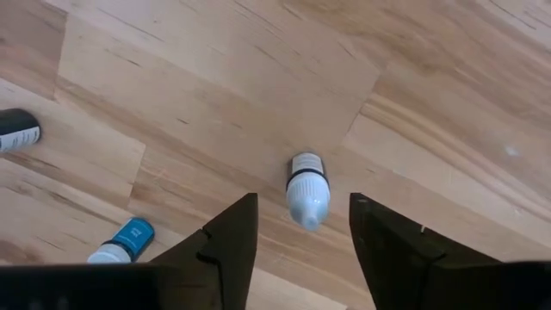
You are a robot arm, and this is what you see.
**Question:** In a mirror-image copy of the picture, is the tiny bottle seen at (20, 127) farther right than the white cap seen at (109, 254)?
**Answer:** Yes

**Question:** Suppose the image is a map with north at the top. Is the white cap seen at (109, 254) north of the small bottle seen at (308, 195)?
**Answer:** No

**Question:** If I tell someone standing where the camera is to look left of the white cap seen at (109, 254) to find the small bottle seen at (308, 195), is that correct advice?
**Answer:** No

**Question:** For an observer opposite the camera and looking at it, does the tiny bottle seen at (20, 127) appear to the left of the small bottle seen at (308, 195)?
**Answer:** No

